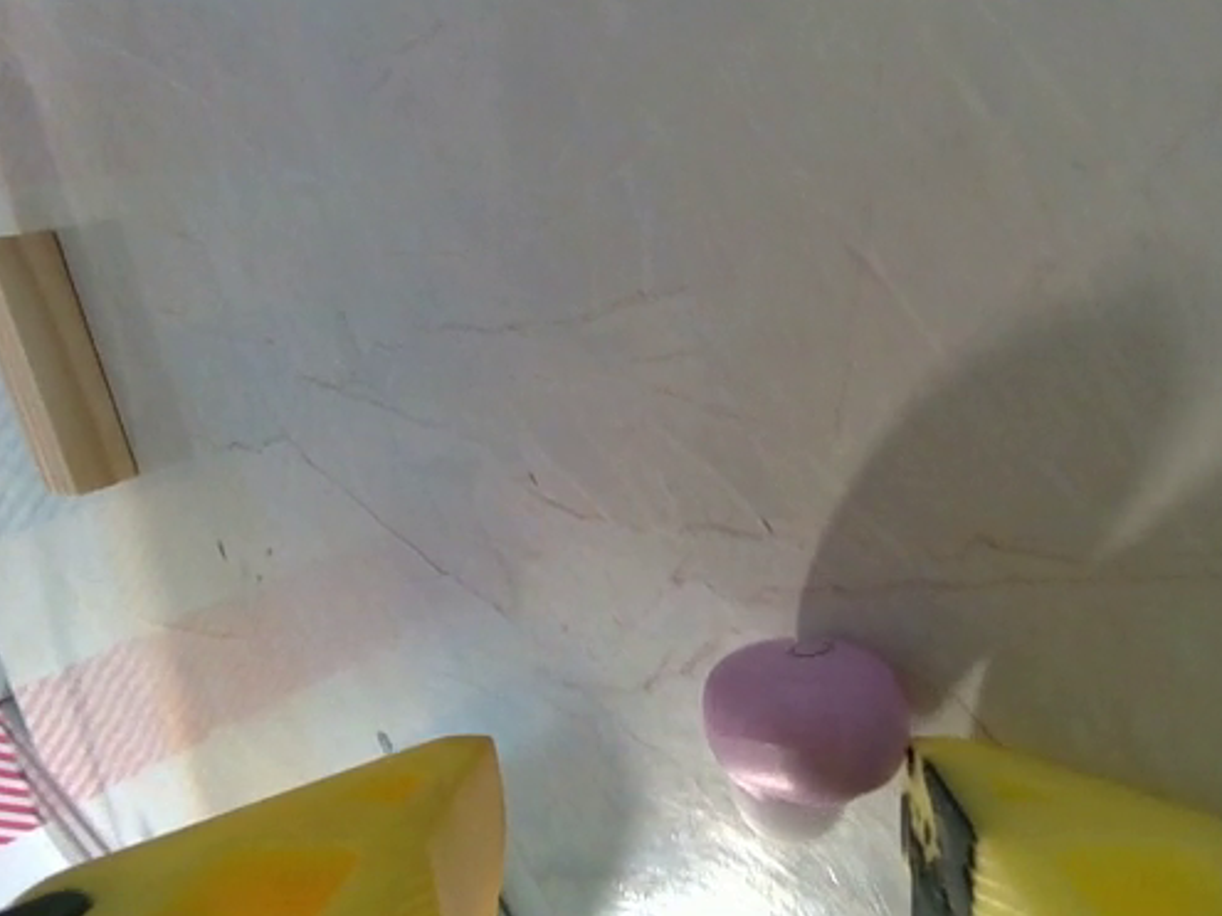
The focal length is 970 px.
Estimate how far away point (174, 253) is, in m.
0.18
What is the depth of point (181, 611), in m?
0.24
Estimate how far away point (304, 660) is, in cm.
19.7
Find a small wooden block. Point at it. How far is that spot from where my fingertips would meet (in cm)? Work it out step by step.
Where the fingertips would meet: at (700, 786), depth: about 9.3 cm
Small wooden block: at (18, 275), depth: about 21.2 cm
Forward = object depth - fingertip depth = 21.2 - 9.3 = 11.9 cm
Right of the fingertips: about -14.9 cm
Down from the fingertips: about -6.7 cm
Straight-line distance = sqrt(forward^2 + right^2 + down^2) = sqrt(11.9^2 + (-14.9)^2 + (-6.7)^2) = 20.2 cm
